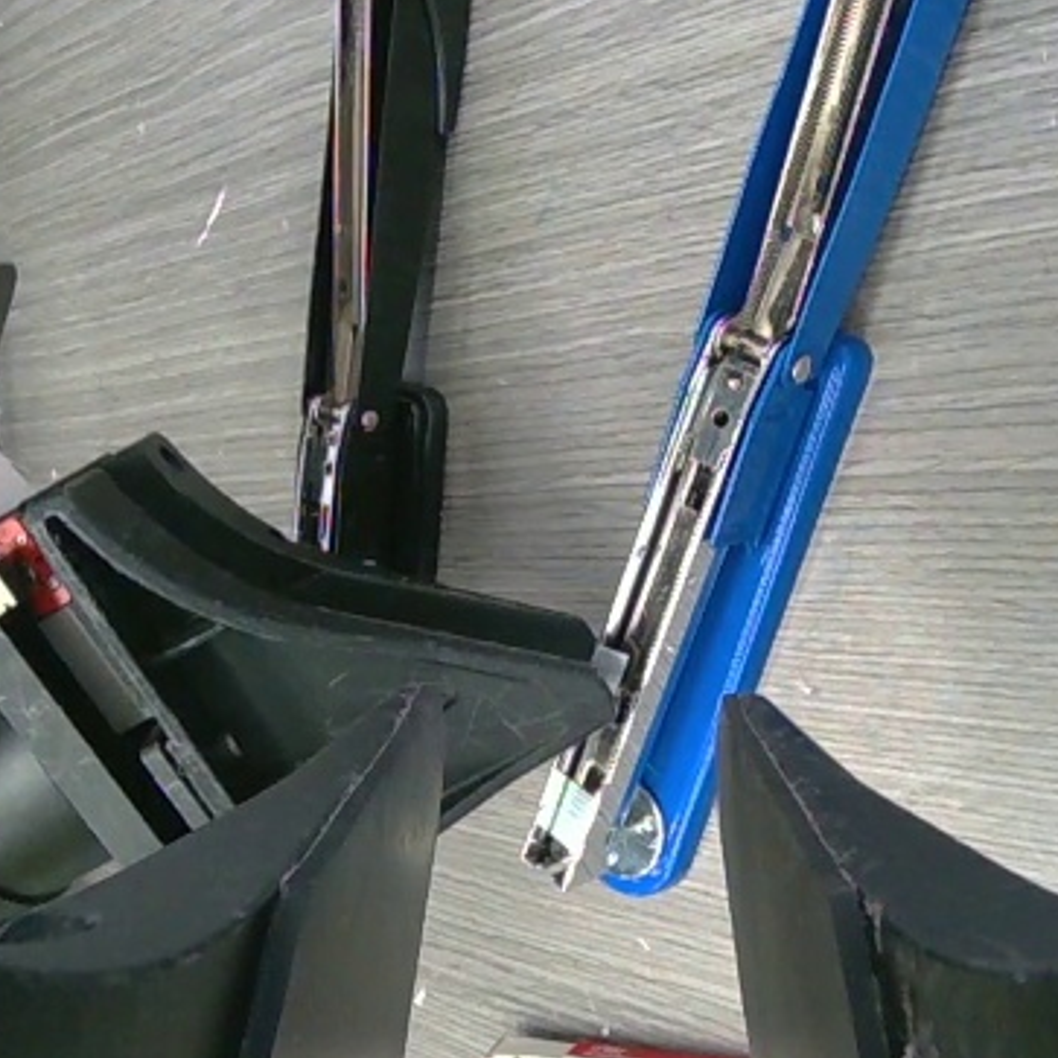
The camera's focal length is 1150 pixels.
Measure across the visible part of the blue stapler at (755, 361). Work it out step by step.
Physical span ~ 3.8 cm
Endpoints: (698, 343), (861, 397)
Span in pixels = sqrt((861 - 698)**2 + (397 - 343)**2) = 172 px
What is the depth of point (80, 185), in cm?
44.7
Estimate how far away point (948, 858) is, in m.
0.09
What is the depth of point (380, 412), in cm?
31.8
